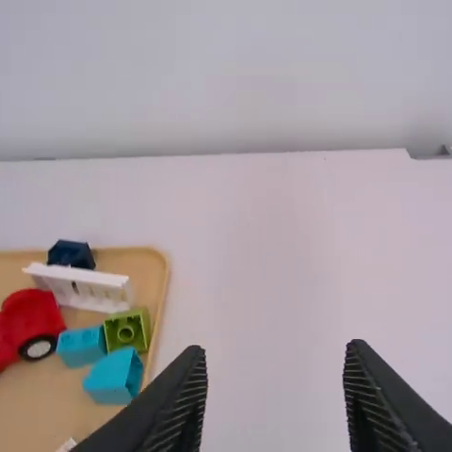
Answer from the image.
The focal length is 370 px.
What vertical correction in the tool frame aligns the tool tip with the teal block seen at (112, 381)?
Shift 14.4 centimeters down to line up.

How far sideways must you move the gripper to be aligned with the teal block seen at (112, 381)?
11.8 centimeters to the left.

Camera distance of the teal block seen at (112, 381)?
Maybe 26.5 centimeters.

